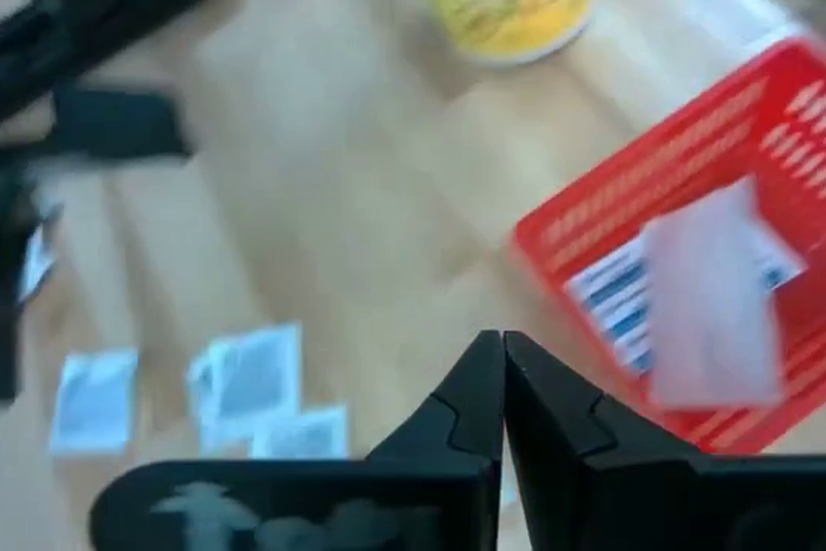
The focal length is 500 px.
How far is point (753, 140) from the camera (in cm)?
24.2
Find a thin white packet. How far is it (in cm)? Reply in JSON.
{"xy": [95, 397], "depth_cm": 26.8}
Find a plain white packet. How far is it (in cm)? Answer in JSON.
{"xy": [715, 323], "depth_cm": 22.1}
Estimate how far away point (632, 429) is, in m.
0.066
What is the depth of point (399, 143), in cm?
29.2
